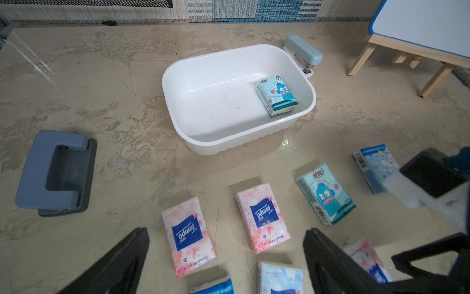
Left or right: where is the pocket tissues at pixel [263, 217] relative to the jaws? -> right
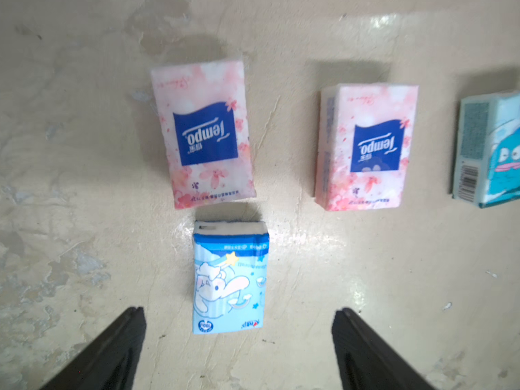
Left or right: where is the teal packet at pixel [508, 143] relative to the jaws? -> right
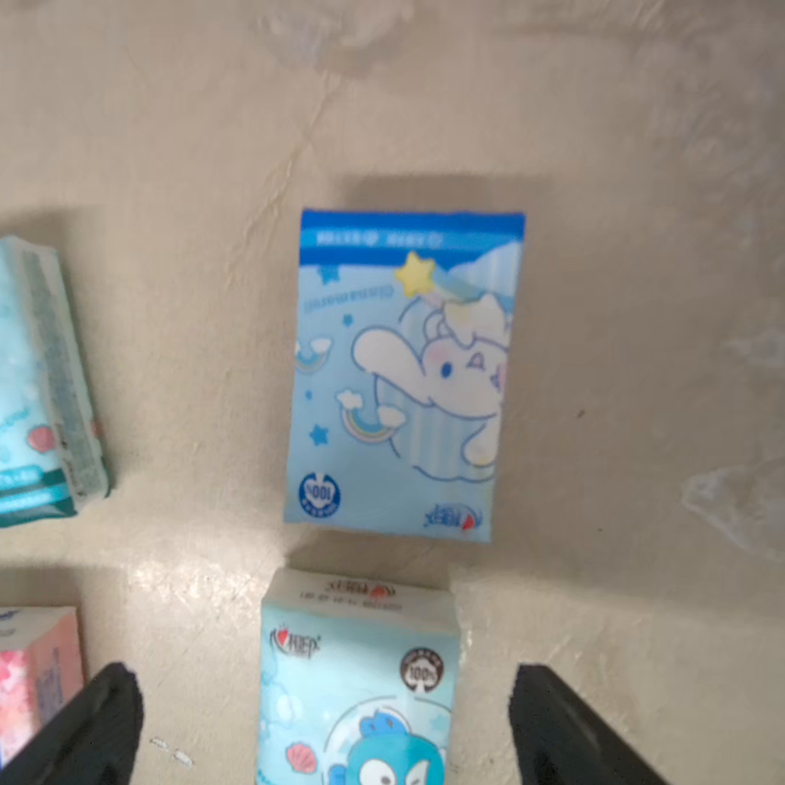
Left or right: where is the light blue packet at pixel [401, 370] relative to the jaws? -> right
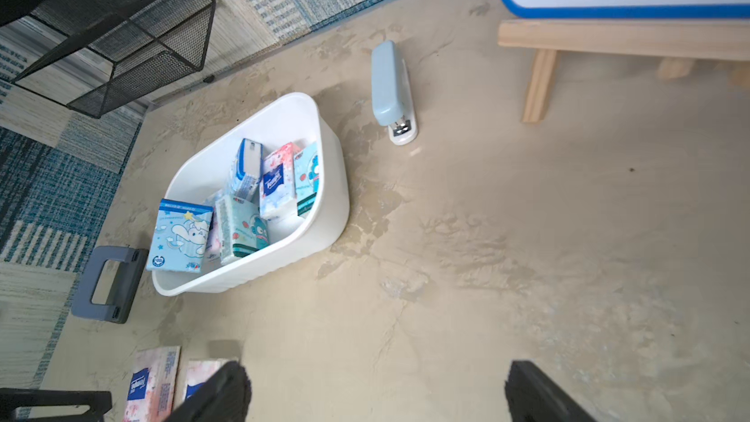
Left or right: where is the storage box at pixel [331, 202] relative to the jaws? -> left
